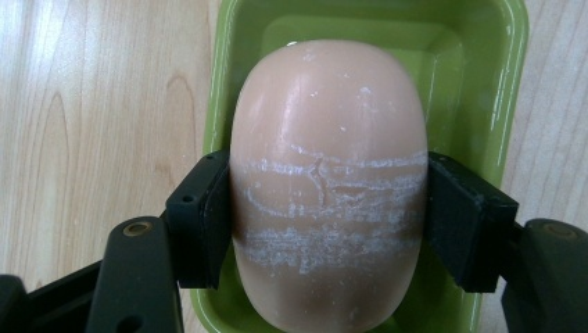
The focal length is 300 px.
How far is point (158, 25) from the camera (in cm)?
13.5
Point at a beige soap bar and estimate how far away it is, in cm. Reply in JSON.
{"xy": [329, 139], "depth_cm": 6.4}
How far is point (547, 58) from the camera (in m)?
0.111
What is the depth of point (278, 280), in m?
0.069
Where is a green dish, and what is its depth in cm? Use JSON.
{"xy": [456, 39], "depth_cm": 9.7}
